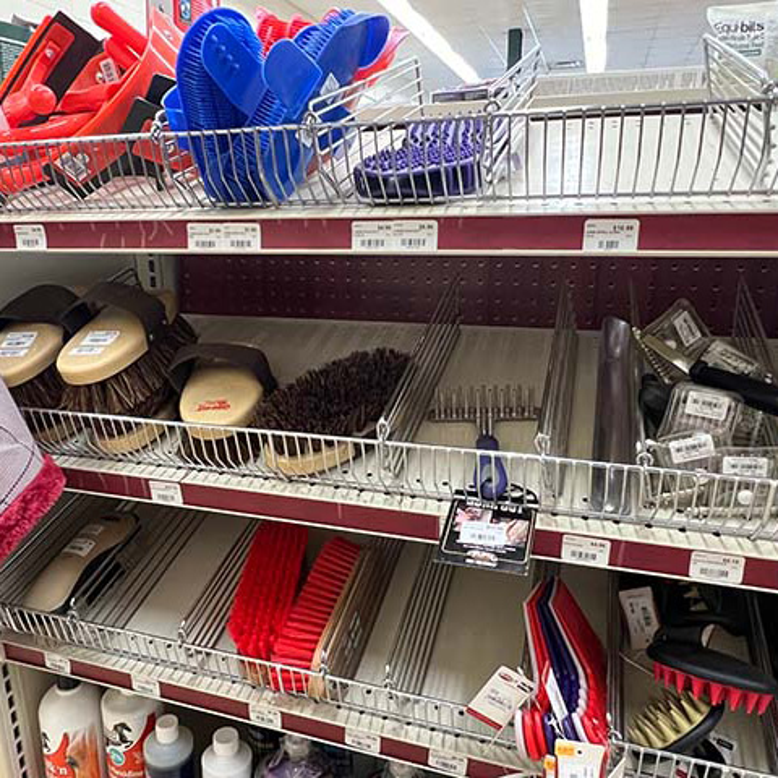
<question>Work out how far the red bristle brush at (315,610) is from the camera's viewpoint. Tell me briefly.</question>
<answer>The red bristle brush at (315,610) appears at a camera distance of 111.6 centimeters.</answer>
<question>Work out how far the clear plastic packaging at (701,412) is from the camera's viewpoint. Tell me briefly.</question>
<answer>The clear plastic packaging at (701,412) appears at a camera distance of 92.5 centimeters.</answer>
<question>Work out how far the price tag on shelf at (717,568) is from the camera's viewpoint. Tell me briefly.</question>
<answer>The price tag on shelf at (717,568) appears at a camera distance of 86.8 centimeters.</answer>
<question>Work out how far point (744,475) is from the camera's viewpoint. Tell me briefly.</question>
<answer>Point (744,475) appears at a camera distance of 86.6 centimeters.</answer>
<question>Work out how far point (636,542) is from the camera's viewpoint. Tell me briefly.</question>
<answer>Point (636,542) appears at a camera distance of 88.2 centimeters.</answer>
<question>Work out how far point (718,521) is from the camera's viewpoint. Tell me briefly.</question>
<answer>Point (718,521) appears at a camera distance of 88.5 centimeters.</answer>
